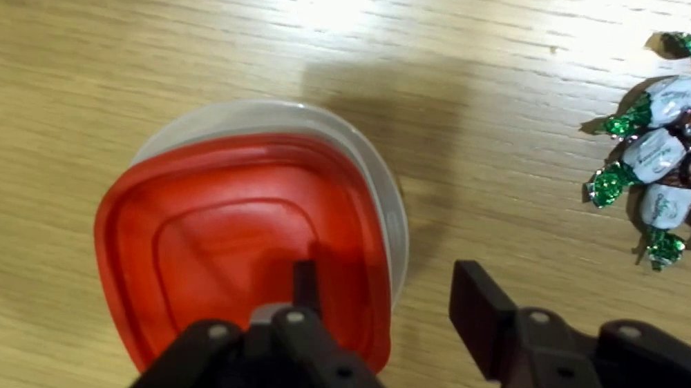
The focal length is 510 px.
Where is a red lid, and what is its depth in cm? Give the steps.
Pixel: (235, 206)
Edges: (97, 252), (385, 252)
Span in pixels = 385 - 97 = 288 px
Real span: about 11.1 cm
Depth = focal length * real span / span in pixels = 510 * 11.1 / 288 = 19.7 cm
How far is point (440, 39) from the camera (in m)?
0.24
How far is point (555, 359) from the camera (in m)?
0.10
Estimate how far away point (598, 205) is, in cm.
25.0
